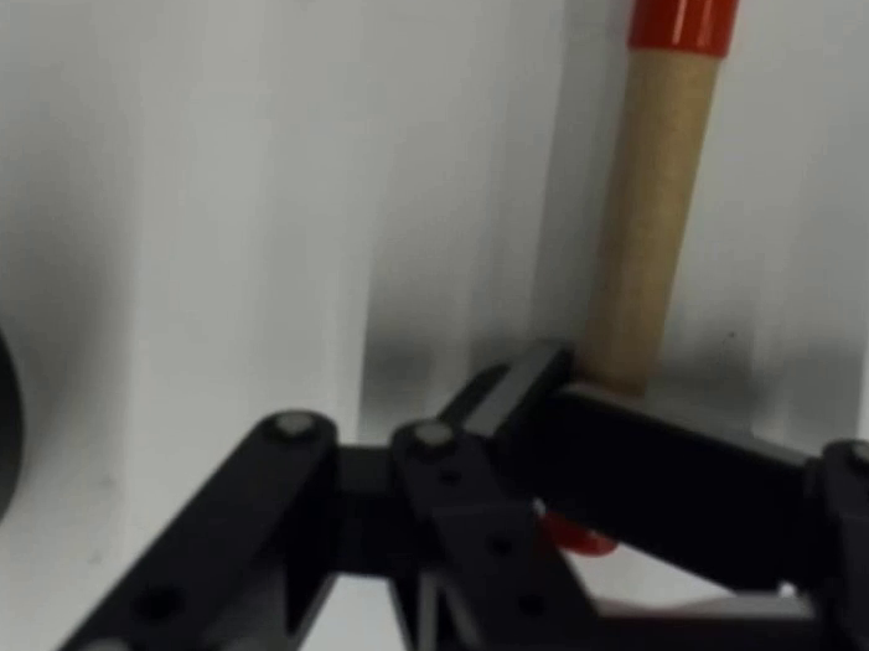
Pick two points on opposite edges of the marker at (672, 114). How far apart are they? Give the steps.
True size: about 1.3 cm
Edges: (624, 105), (708, 121)
Size in pixels = sqrt((708 - 624)^2 + (121 - 105)^2) = 86 px
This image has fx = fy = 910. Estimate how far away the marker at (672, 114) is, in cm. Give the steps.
Distance from the camera = focal length * true size / size in pixels = 910 * 1.3 / 86 = 13.8 cm
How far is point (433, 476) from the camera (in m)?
0.116
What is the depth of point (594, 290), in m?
0.154
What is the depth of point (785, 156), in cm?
15.4
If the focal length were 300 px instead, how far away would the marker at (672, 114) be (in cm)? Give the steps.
Distance from the camera = focal length * true size / size in pixels = 300 * 1.3 / 86 = 4.5 cm
